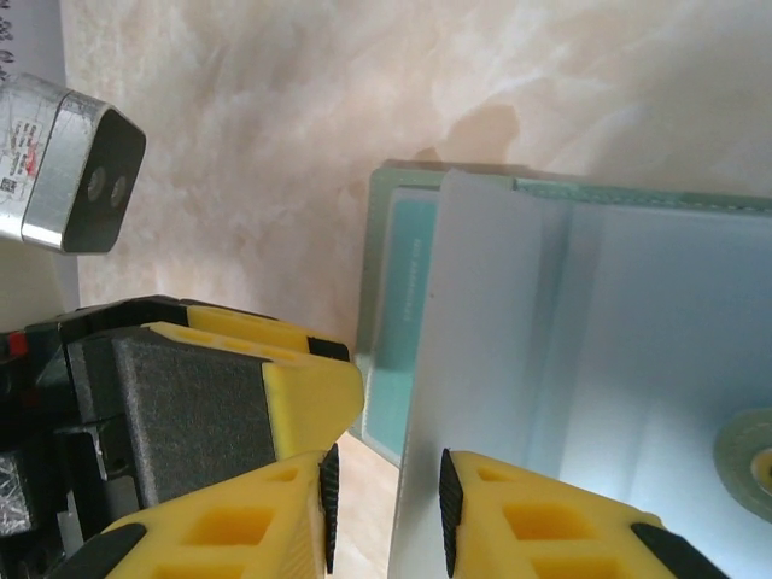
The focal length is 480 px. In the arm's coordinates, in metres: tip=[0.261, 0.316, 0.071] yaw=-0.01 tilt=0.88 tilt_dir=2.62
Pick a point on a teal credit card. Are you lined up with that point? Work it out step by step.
Teal credit card: at (414, 205)
Spot straight below the gripper: (509, 422)
Offset right in the picture ~ -0.042 m
Offset up in the picture ~ 0.061 m
Picture right, in the arm's axes = (cos(yaw), sin(yaw)) = (cos(-0.01), sin(-0.01)) = (1.000, -0.010)
Picture up, in the arm's axes = (-sin(yaw), cos(yaw)) = (0.010, 1.000)
Move = offset right * picture right + offset up * picture up = -0.042 * (1.000, -0.010) + 0.061 * (0.010, 1.000) = (-0.041, 0.061) m
Target = tip + move = (0.261, 0.316) + (-0.041, 0.061) = (0.220, 0.377) m
Distance to move = sqrt((-0.041)**2 + 0.061**2) = 0.073 m
Lined up (within 0.02 m)? 0.073 >= 0.02, so no
